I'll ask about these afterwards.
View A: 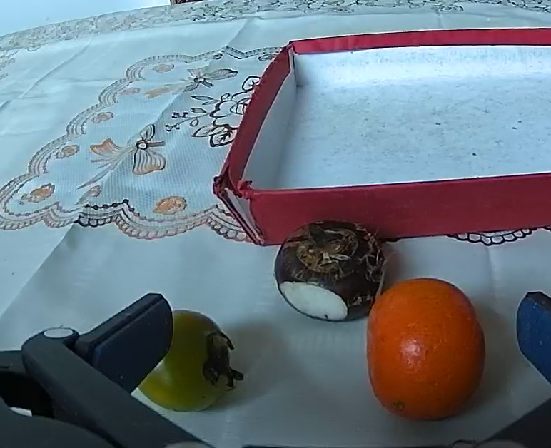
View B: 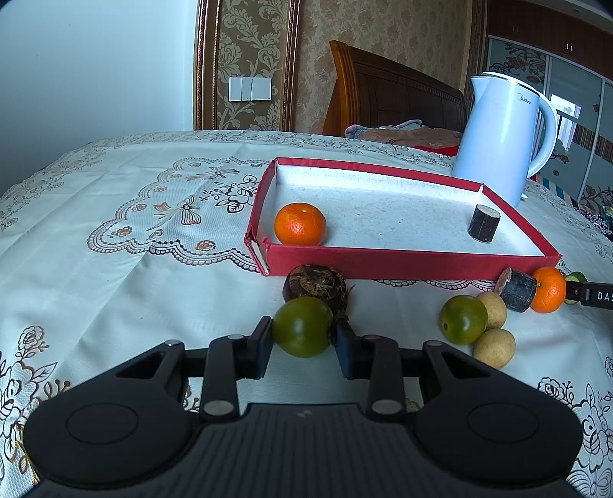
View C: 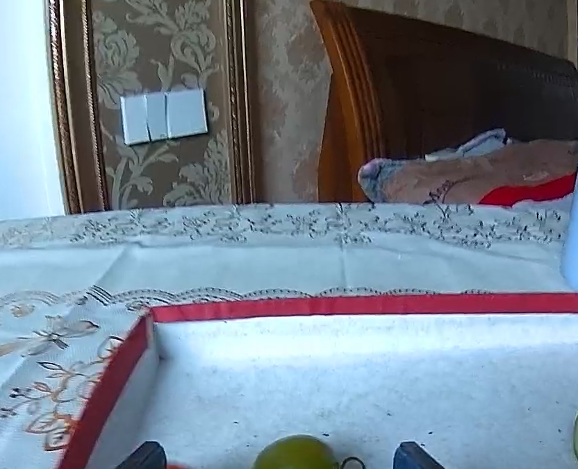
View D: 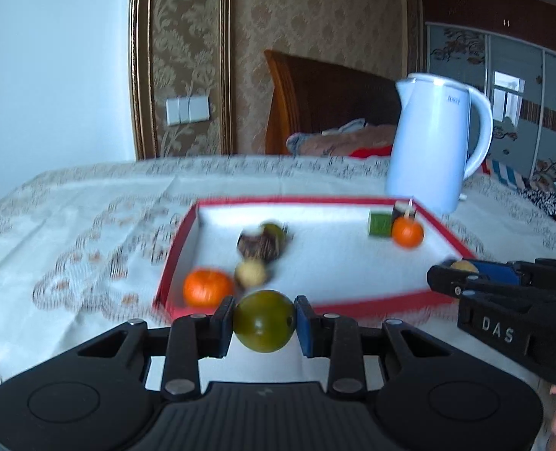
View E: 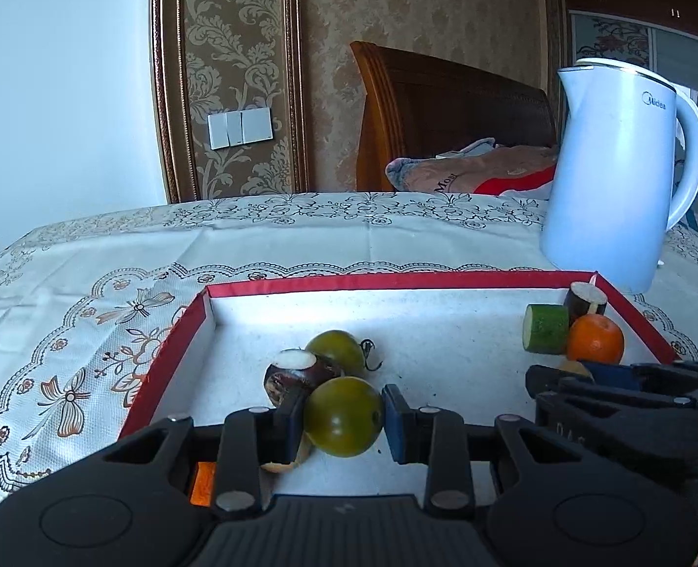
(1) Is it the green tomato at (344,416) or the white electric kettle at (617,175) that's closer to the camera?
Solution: The green tomato.
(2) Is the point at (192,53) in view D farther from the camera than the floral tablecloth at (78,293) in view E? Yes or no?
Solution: Yes.
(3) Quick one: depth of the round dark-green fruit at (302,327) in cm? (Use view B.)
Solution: 13.8 centimeters.
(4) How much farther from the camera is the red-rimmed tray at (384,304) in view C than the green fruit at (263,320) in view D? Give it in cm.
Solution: 17.3 centimeters.
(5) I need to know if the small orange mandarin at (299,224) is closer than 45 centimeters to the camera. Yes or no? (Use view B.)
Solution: Yes.
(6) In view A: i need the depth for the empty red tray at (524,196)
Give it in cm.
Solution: 20.9 centimeters.
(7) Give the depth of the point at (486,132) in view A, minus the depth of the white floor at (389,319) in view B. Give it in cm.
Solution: 10.8 centimeters.
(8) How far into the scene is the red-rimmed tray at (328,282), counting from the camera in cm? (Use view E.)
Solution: 25.9 centimeters.
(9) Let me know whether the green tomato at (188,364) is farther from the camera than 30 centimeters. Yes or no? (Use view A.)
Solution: No.
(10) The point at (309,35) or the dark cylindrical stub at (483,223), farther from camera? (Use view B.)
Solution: The point at (309,35).
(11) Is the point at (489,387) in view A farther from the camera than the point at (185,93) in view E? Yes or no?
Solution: No.
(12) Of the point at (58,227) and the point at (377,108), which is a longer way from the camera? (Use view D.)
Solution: The point at (377,108).
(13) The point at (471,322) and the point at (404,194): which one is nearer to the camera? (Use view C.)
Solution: The point at (471,322).
